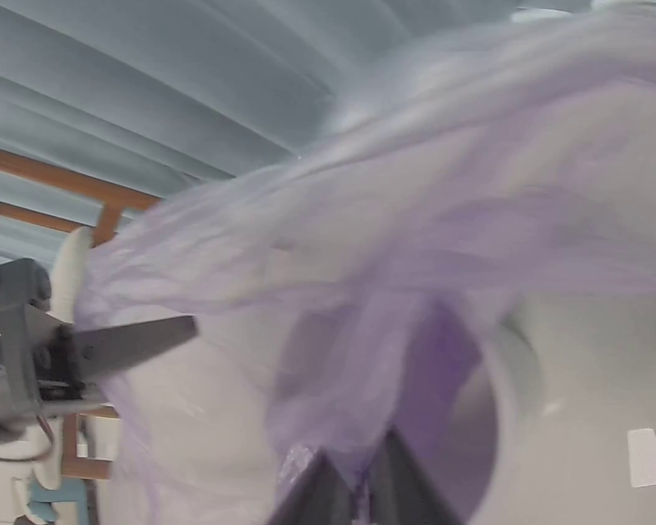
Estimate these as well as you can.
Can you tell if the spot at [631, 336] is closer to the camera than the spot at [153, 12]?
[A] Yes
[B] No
[A] Yes
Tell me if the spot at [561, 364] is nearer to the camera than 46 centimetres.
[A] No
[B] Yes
[B] Yes
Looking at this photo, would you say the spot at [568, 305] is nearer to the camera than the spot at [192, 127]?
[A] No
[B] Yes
[B] Yes
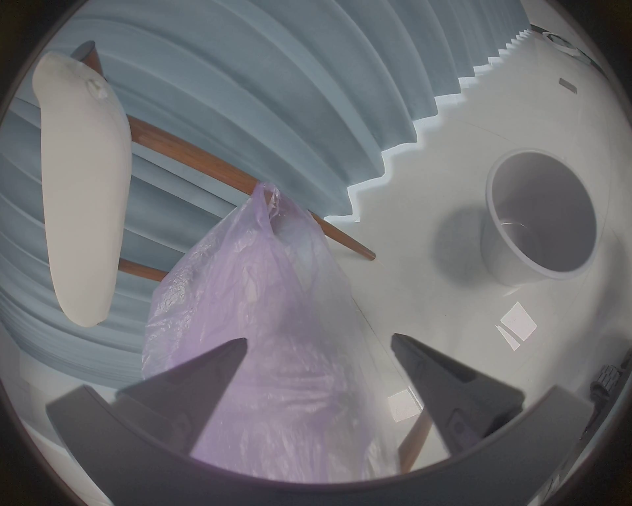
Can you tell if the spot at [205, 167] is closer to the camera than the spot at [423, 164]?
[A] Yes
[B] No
[A] Yes
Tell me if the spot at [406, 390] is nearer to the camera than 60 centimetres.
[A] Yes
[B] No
[A] Yes
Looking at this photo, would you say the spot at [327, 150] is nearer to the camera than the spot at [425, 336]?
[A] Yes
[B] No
[B] No
